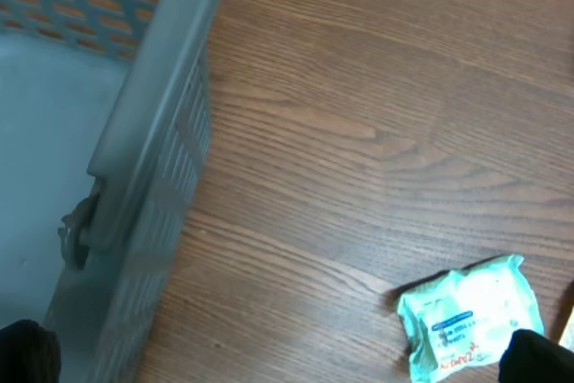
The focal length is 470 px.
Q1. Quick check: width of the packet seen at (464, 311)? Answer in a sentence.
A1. The span of the packet seen at (464, 311) from edge to edge is 10 cm.

